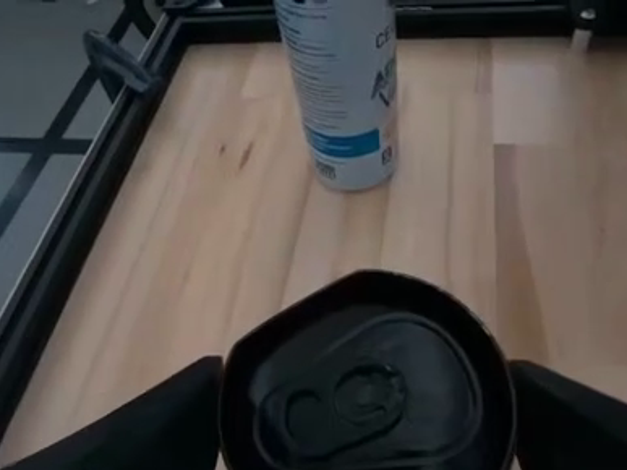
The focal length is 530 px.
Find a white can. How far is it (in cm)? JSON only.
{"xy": [336, 85], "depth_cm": 26.5}
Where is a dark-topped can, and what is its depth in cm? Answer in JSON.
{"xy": [366, 412], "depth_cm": 9.0}
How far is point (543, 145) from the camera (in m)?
0.337
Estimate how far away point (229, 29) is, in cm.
43.4
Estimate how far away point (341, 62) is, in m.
0.253
